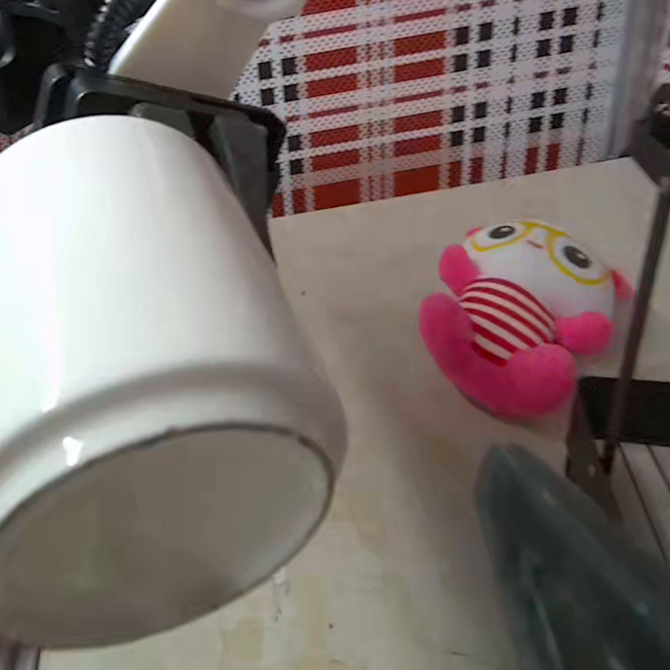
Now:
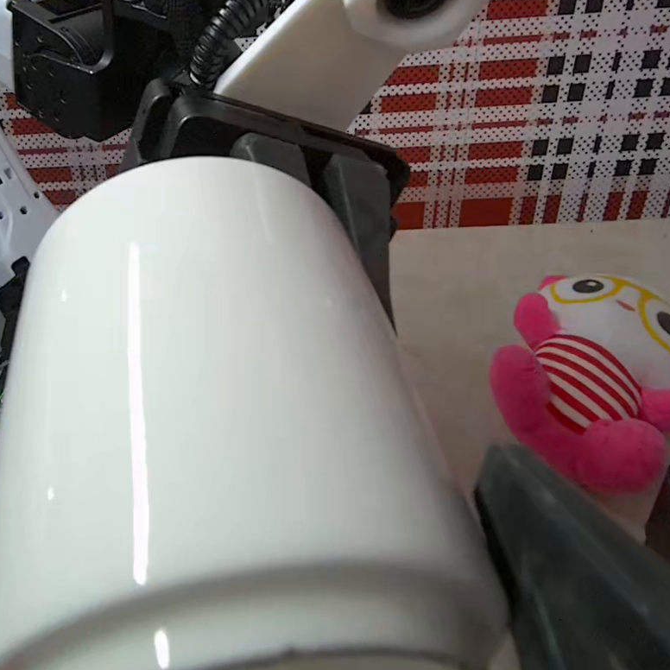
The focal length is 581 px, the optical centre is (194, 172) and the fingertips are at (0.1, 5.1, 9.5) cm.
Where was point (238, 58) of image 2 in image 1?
[126, 40]
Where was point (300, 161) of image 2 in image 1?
[184, 121]
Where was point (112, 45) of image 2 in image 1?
[13, 42]
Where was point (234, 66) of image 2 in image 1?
[123, 48]
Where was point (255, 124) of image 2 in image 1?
[146, 95]
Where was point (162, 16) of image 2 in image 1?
[54, 11]
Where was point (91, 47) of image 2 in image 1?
out of view
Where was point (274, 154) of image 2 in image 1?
[160, 115]
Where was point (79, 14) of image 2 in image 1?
out of view
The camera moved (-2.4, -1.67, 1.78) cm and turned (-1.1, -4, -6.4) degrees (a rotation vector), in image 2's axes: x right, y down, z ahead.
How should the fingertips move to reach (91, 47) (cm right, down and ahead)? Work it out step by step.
In image 1: out of view, so can't triangulate
Depth ≈ 30.0 cm
Right of the camera ≈ -5.3 cm
Down from the camera ≈ -6.0 cm
Offset = (right, down, depth) - fingertips = (-5.3, -6.0, 30.0) - (0.1, 5.1, 9.5) = (-5.4, -11.1, 20.5) cm
Between the fingers? no
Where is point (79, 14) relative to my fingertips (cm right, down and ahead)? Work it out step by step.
In image 1: out of view, so can't triangulate
Depth ≈ 32.0 cm
Right of the camera ≈ -6.4 cm
Down from the camera ≈ -8.1 cm
Offset = (right, down, depth) - fingertips = (-6.4, -8.1, 32.0) - (0.1, 5.1, 9.5) = (-6.5, -13.2, 22.5) cm
Between the fingers? no
